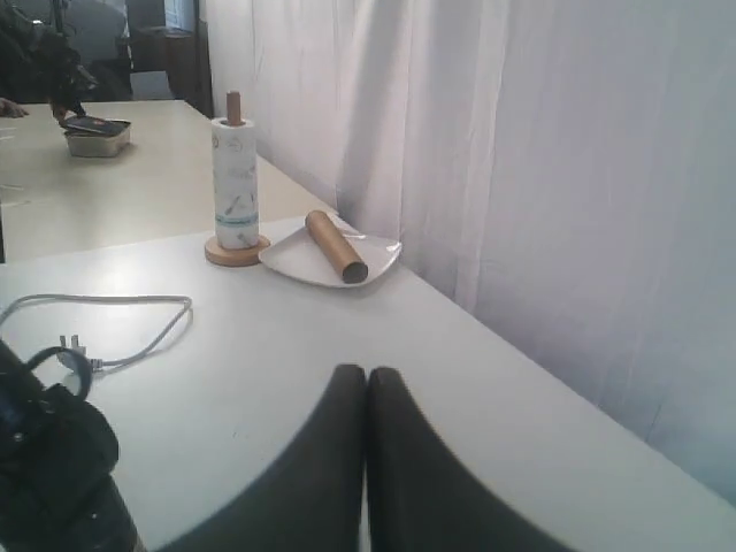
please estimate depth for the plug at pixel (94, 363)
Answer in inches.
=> About 30.7 in.
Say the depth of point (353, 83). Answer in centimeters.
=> I'd say 124.0 cm.
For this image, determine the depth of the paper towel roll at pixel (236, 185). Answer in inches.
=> 39.7 in.
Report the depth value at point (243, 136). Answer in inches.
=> About 38.3 in.
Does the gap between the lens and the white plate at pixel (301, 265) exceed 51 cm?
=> Yes
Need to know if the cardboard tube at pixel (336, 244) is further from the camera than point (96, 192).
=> No
